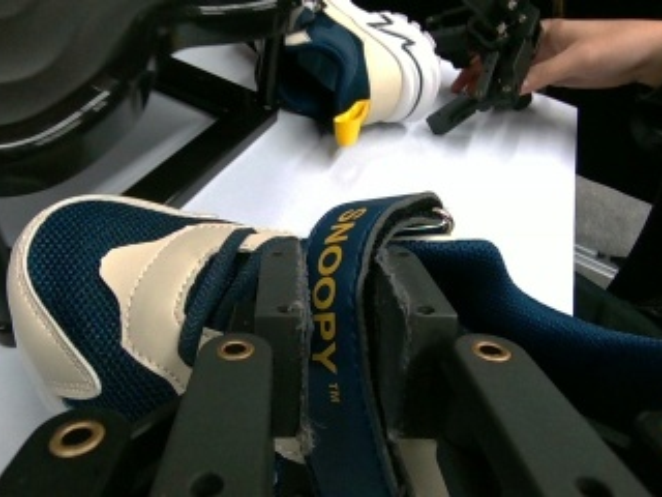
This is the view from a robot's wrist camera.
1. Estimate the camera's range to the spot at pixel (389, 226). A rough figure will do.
5 inches
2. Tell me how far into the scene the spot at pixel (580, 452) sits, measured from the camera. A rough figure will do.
2 inches
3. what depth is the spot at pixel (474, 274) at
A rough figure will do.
5 inches
